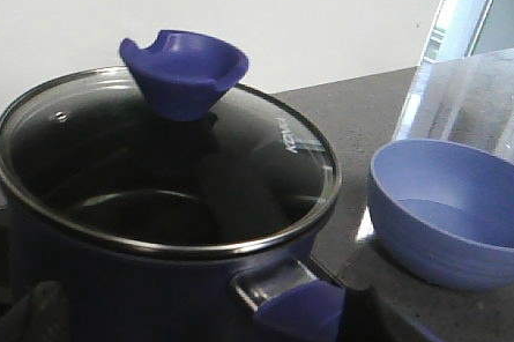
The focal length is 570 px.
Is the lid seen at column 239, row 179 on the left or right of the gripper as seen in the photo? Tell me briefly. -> Easy: right.
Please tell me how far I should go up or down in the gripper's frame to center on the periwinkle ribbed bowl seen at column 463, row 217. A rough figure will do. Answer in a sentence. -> Shift 0.15 metres down.
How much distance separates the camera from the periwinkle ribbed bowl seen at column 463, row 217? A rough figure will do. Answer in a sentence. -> I'd say 0.50 metres.
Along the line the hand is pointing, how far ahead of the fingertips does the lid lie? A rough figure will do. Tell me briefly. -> Roughly 0.14 metres ahead of the tips.
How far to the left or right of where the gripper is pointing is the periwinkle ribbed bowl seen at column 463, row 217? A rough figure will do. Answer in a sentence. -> It comes to 0.23 metres right.
